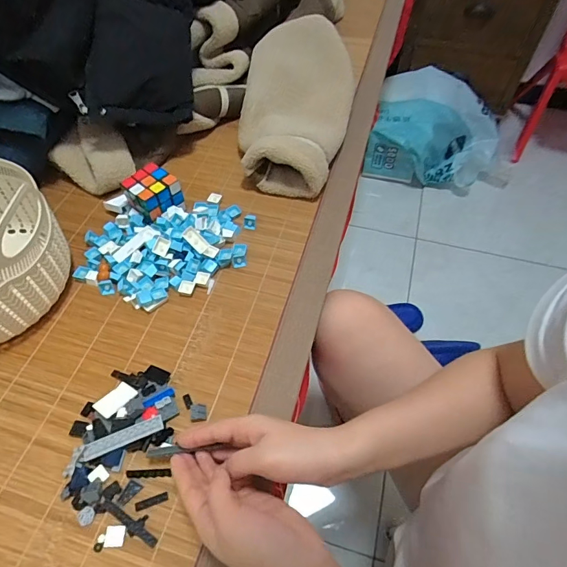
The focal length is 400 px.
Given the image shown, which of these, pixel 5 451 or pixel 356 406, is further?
pixel 356 406

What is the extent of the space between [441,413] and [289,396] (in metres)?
0.164

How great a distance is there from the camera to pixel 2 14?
1.657 ft

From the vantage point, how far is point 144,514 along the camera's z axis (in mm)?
390

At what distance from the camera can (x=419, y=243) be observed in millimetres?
1218

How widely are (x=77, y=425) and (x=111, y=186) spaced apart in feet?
1.195

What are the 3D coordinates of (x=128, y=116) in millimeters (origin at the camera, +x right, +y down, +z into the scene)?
(-235, -254, 613)

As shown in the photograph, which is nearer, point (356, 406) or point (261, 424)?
point (261, 424)

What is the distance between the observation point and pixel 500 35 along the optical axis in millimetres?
1226

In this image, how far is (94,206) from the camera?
24.72 inches

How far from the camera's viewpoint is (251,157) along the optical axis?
0.599m

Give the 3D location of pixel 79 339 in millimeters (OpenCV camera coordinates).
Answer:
(-252, 69, 499)

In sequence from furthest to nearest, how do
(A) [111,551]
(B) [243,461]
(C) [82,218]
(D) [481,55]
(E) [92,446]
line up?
(D) [481,55] → (C) [82,218] → (E) [92,446] → (A) [111,551] → (B) [243,461]

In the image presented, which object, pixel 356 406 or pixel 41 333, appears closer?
pixel 41 333

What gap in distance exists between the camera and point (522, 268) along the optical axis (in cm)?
117.4

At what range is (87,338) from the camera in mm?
501

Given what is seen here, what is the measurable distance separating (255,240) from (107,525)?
379 millimetres

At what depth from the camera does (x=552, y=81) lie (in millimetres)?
1317

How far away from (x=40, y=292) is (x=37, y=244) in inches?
2.27

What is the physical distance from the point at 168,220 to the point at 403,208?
35.97 inches

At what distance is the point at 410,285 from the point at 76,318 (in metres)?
0.876

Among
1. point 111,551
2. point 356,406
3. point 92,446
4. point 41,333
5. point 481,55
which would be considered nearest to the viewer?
point 111,551

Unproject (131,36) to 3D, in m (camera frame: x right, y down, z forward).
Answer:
(-0.232, -0.375, 0.615)
